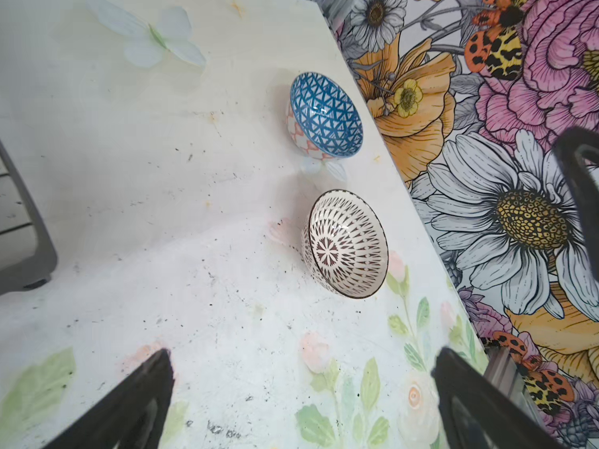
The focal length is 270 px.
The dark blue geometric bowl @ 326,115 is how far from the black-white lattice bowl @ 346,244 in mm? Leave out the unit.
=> 185
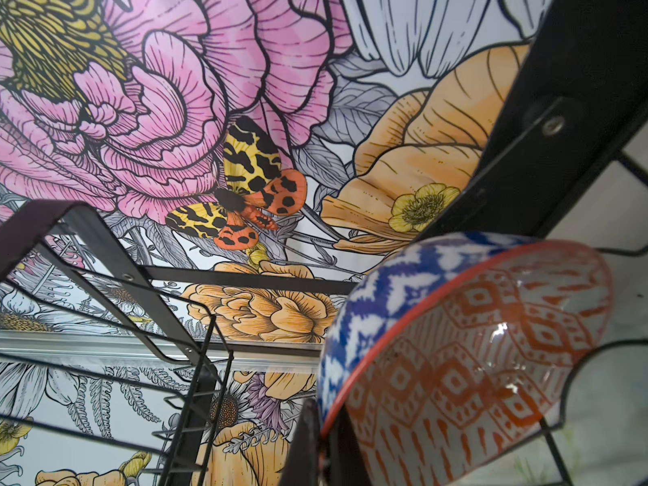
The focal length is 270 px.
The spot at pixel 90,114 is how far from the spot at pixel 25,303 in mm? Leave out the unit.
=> 424
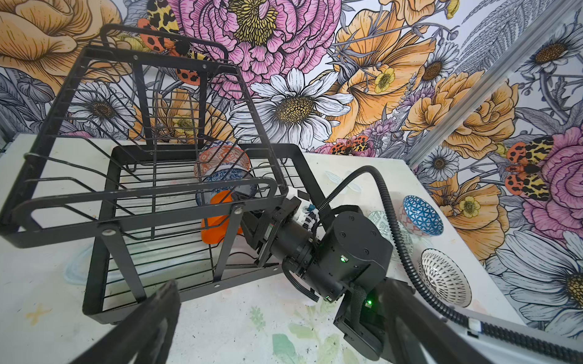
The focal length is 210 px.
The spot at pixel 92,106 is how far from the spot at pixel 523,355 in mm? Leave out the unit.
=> 731
